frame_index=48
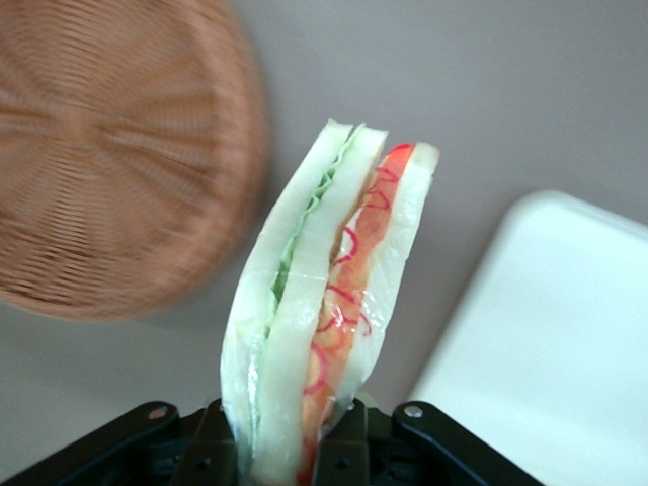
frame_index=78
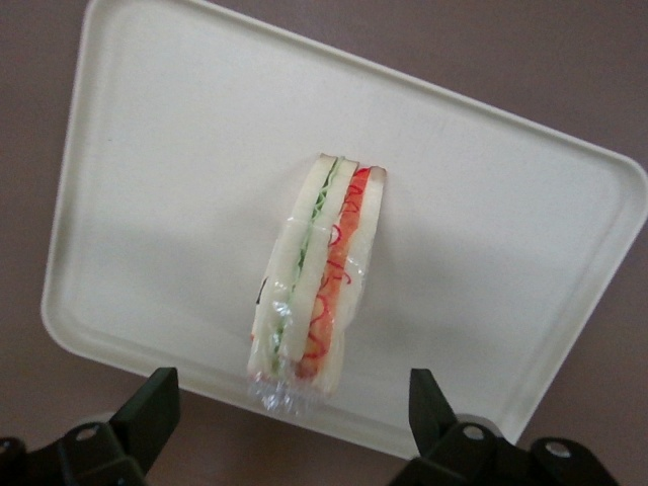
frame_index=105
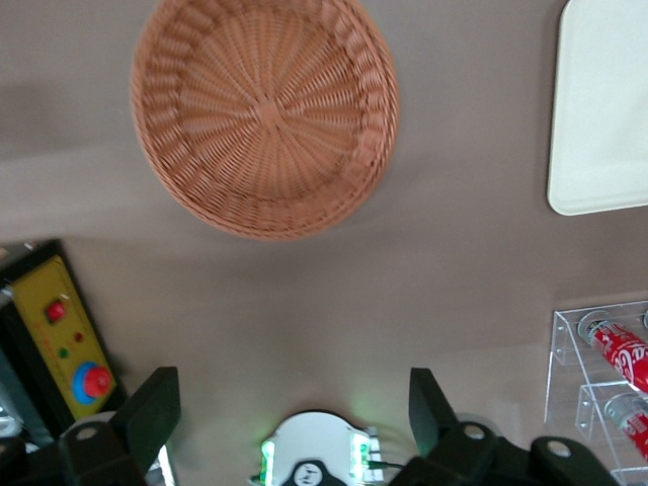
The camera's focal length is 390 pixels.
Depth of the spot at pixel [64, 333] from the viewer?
around 21.0 in
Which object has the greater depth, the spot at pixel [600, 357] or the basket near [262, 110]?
the spot at pixel [600, 357]
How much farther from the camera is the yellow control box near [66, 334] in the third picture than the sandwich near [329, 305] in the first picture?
16.9 in
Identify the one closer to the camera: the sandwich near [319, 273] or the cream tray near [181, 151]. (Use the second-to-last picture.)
the sandwich
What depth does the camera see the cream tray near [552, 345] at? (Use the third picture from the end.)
around 13.7 in
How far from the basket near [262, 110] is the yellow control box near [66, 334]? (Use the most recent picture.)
around 16.0 in
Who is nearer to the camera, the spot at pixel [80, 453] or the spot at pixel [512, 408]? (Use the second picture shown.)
the spot at pixel [80, 453]
